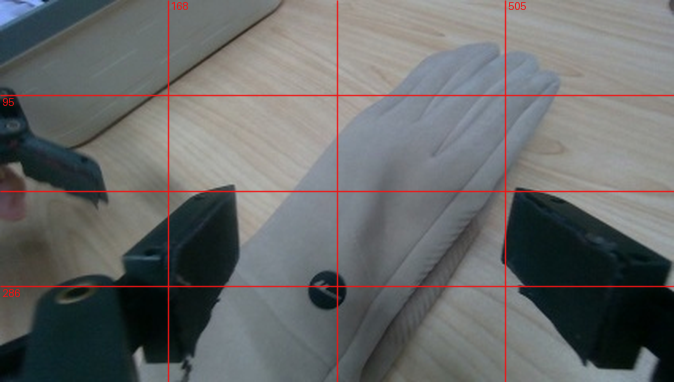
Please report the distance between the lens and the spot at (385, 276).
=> The spot at (385, 276) lies at roughly 15.8 cm from the camera.
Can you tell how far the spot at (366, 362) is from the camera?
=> The distance from the camera to the spot at (366, 362) is 14.8 cm.
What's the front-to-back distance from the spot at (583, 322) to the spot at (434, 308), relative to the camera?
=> The difference in camera distance, the spot at (434, 308) minus the spot at (583, 322), is 8.7 cm.
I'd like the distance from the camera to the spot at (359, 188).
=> Seen from the camera, the spot at (359, 188) lies at a depth of 17.2 cm.
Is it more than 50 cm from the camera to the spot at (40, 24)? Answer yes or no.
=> no
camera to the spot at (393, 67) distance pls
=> Relative to the camera, the spot at (393, 67) sits at a depth of 25.4 cm.
